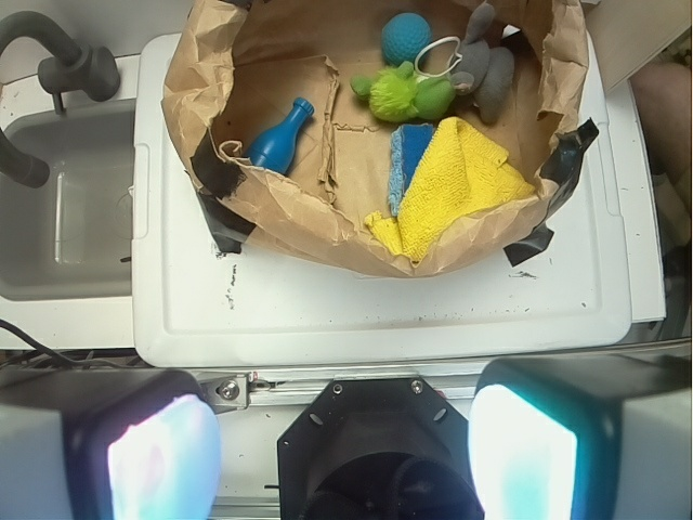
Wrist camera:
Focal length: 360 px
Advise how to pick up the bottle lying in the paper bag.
Grip it gently around its body and lift it straight up, clear of the paper rim.
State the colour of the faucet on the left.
The faucet is dark grey.
Compute the norm of the vector from the white tray @ (433, 314) to the brown paper bag nest @ (314, 222). (Unit: mm)
155 millimetres
Figure out whether pixel (534, 160) or the brown paper bag nest @ (314, 222) is nearer the camera.
The brown paper bag nest @ (314, 222)
Would the blue bottle @ (278, 138) be more than 500 millimetres from the camera in this shot? Answer yes or no.
No
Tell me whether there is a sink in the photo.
Yes, on the left.
what is distance of the white tray @ (433, 314) to the camera
(Unit: mm)
280 millimetres
